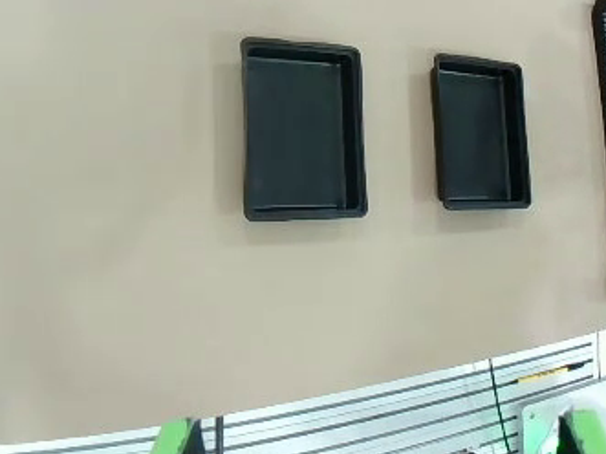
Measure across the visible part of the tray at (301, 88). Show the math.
Actual span ≈ 12.8 cm
Edges: (247, 130), (362, 128)
Span in the image = sqrt((362 - 247)^2 + (130 - 128)^2) = 115 px
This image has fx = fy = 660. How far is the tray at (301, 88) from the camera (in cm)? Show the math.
Depth = focal length * actual span / span in the image = 660 * 12.8 / 115 = 73.5 cm
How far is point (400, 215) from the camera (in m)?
0.773
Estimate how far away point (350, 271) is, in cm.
74.1
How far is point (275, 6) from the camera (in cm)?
70.0
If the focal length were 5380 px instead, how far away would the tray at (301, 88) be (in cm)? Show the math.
Depth = focal length * actual span / span in the image = 5380 * 12.8 / 115 = 598.8 cm
